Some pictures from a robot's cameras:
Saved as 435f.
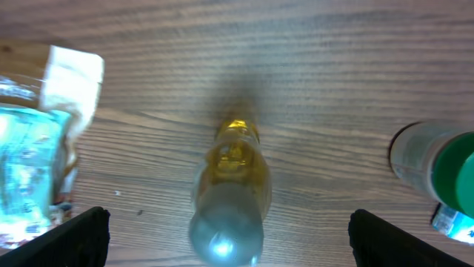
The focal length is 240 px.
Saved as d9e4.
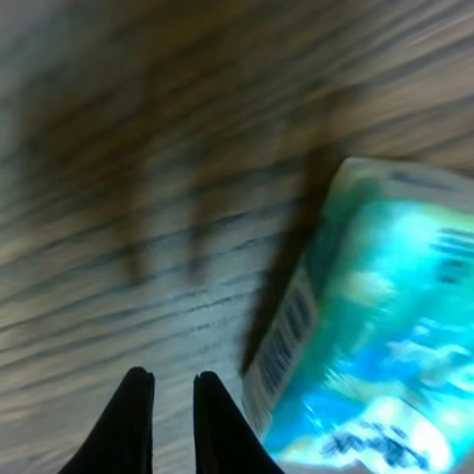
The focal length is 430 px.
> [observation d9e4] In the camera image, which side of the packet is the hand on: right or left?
left
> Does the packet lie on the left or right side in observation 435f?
left
